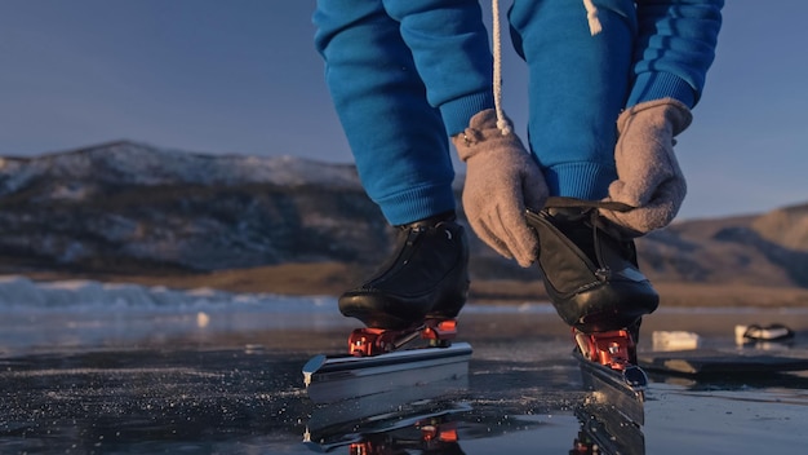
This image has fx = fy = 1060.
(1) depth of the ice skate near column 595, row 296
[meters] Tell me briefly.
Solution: 1.049 metres.
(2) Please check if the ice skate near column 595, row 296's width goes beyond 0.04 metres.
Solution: yes
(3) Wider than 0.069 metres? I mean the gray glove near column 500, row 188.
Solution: yes
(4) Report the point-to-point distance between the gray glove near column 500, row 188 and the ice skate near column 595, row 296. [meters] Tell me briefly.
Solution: About 0.151 metres, straight-line.
